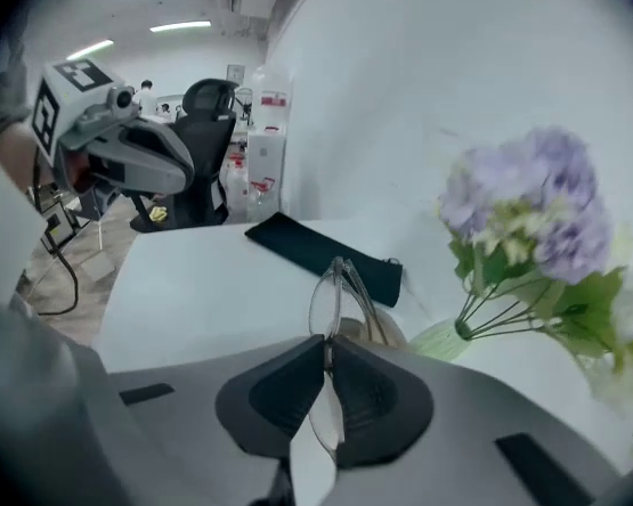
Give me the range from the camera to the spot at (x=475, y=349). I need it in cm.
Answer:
20.8
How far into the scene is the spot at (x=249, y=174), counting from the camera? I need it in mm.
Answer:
1242
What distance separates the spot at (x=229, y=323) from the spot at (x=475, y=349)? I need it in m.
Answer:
0.422
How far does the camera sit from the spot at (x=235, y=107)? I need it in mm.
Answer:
2491
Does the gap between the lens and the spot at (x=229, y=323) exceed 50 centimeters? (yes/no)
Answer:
No
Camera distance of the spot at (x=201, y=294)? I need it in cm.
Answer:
27.0
